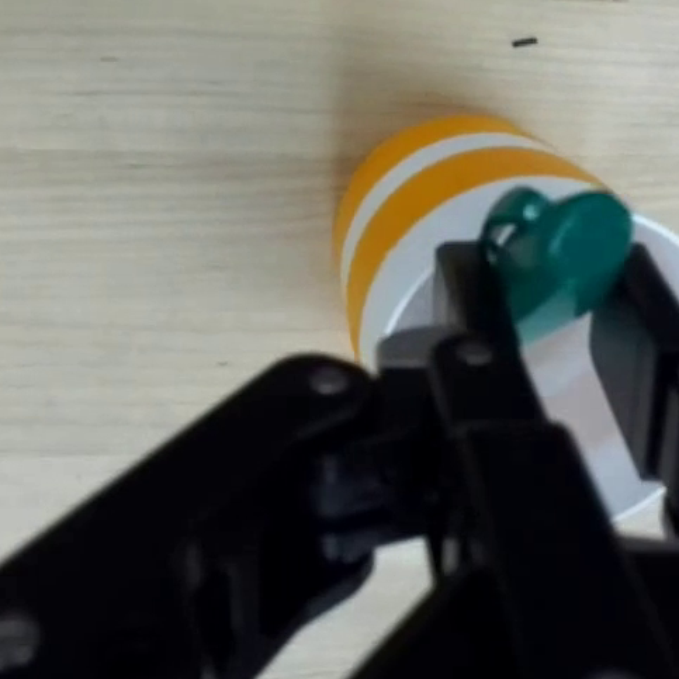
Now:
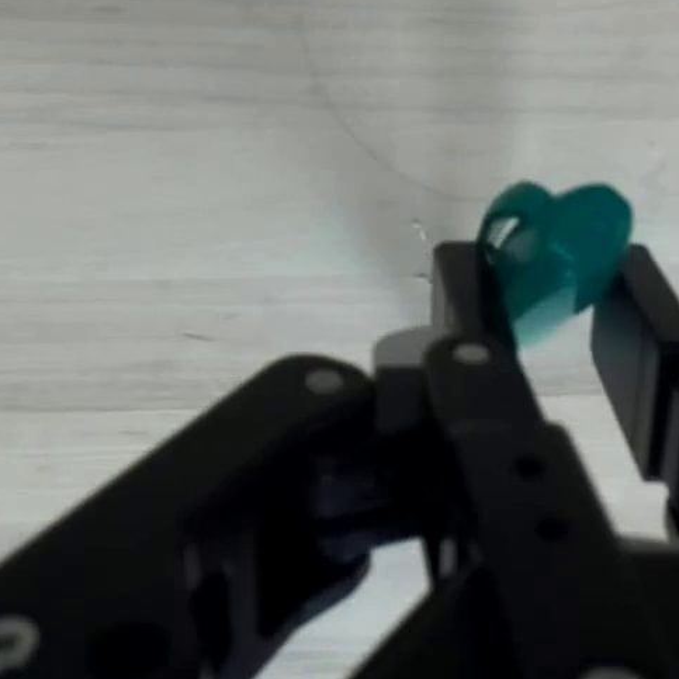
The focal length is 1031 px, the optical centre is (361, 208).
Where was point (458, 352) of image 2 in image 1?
on the gripper
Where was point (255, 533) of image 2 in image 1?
on the gripper
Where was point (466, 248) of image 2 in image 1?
on the gripper
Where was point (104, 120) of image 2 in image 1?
out of view
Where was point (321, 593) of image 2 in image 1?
on the gripper
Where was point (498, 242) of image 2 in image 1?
on the gripper
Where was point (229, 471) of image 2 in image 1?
on the gripper
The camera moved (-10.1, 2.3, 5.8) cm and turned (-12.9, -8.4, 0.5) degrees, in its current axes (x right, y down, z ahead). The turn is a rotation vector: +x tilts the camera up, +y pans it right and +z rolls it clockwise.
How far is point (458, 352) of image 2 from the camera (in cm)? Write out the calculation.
Match in image 1: it moves with the camera, so can't triangulate
Depth by eye ≈ 12.7 cm
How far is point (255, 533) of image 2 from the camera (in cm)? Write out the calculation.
Match in image 1: it moves with the camera, so can't triangulate
Depth by eye ≈ 10.4 cm
